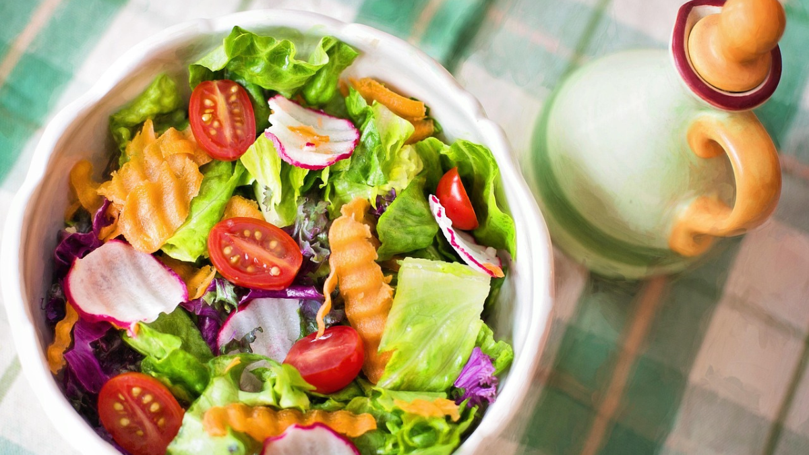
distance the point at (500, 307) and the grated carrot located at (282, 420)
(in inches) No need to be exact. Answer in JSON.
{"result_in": 3}

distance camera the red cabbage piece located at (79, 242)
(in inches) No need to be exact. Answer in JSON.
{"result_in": 13}

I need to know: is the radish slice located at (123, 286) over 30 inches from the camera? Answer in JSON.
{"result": false}

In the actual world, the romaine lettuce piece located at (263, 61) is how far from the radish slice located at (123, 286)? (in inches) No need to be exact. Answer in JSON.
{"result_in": 3}

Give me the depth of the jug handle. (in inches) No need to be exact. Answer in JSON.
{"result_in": 11}

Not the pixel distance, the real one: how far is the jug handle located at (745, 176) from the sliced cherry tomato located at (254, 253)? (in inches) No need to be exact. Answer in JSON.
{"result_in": 6}

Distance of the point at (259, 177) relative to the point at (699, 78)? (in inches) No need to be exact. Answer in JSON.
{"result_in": 6}

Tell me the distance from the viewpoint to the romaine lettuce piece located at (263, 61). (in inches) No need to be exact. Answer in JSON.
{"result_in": 13}

